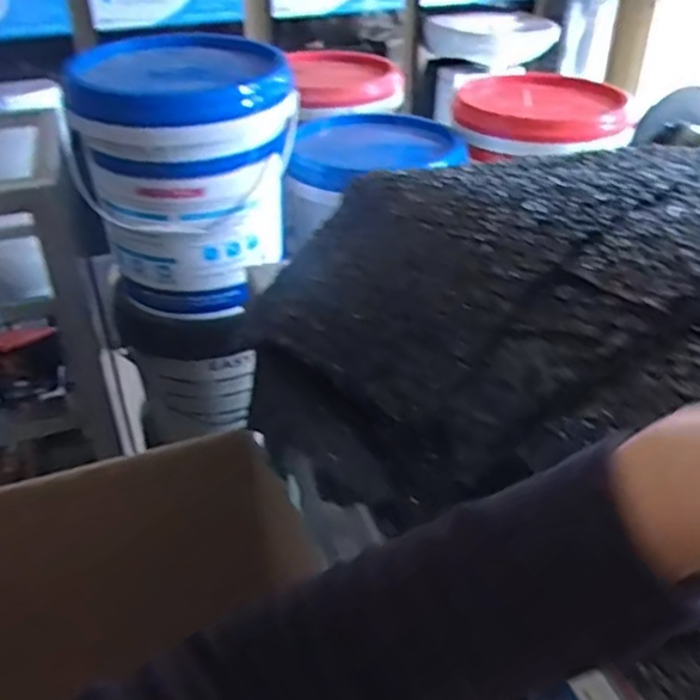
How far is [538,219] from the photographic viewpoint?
1.539 feet

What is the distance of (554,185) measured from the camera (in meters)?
0.523

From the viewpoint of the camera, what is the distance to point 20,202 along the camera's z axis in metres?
0.975

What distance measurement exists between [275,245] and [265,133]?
16.5cm

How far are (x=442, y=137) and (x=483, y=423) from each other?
3.052ft

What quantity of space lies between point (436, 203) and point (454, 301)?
13.5 cm

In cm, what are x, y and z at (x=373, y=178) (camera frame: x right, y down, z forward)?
(2.1, -15.3, 63.1)

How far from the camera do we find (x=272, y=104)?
97.1cm

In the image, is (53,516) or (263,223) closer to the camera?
(53,516)

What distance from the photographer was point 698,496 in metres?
0.202

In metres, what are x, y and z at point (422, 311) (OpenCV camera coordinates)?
(0.046, -0.025, 0.452)

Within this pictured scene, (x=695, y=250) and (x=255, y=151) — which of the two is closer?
(x=695, y=250)

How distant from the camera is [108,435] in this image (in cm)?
137.5

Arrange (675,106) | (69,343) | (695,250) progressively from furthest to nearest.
(675,106), (69,343), (695,250)

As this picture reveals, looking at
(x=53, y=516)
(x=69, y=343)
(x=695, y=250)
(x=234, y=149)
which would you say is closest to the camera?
(x=695, y=250)

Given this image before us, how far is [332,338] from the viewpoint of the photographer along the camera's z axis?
0.493m

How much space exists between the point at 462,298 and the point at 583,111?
1035 millimetres

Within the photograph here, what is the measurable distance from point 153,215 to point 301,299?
511mm

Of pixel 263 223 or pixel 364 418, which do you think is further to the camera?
pixel 263 223

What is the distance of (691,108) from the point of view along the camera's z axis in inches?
69.51

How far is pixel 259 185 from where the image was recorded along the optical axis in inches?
38.98

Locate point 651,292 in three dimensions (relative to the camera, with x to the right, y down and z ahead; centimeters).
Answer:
(16.6, -3.2, 39.0)

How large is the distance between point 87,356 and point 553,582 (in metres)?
1.133
